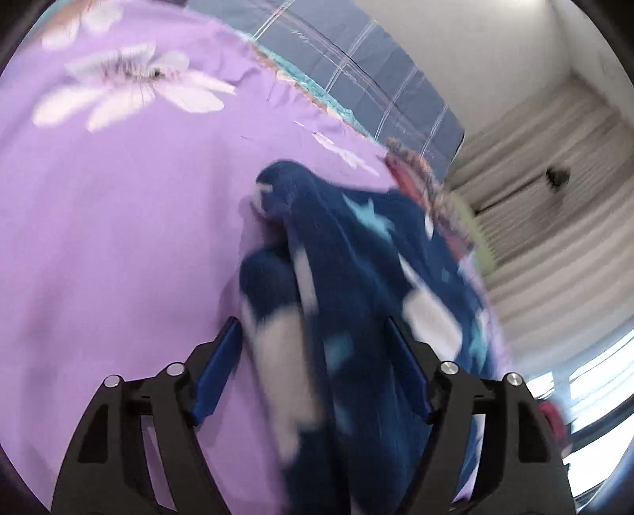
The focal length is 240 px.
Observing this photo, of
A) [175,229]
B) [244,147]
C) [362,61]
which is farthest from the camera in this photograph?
[362,61]

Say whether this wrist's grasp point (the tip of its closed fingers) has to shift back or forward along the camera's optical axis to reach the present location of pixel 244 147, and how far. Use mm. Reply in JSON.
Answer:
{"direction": "forward", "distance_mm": 65}

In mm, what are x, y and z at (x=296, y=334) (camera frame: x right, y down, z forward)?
(-8, 34, 106)

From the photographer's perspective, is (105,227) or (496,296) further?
(496,296)

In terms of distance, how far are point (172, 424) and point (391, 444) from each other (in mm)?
88

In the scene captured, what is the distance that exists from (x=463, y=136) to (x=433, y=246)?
1379 mm

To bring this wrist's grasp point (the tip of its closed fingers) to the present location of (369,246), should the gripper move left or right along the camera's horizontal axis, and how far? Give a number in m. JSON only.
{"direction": "right", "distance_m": 0.034}

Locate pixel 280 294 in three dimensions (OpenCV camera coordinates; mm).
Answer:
(-15, 17, 111)

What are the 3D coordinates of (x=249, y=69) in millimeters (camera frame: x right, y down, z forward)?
(-140, -407, 398)

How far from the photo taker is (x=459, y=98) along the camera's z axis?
1.059m

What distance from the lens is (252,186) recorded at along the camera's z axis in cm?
17.8

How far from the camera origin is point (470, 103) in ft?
3.567

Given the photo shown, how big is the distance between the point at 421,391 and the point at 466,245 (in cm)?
56.9

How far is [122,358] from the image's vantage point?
7.3 centimetres

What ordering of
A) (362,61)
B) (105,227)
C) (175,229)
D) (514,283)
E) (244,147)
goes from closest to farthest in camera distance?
(105,227) → (175,229) → (244,147) → (362,61) → (514,283)

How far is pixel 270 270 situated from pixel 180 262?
4.9cm

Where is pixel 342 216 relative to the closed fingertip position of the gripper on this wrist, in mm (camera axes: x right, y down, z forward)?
(18, -60, 15)

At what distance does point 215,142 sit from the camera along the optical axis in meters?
0.174

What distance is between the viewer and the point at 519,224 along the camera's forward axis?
1.038 metres

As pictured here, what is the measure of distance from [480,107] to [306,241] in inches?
70.61

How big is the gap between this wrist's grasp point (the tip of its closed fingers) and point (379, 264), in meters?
0.051

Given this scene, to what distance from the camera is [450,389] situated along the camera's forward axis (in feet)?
0.206

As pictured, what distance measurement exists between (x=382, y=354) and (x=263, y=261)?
2.83 inches

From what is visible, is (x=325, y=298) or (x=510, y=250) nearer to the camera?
(x=325, y=298)

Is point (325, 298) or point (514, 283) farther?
point (514, 283)

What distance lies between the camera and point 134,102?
0.443 ft

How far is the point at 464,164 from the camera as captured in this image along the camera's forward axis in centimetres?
140.1
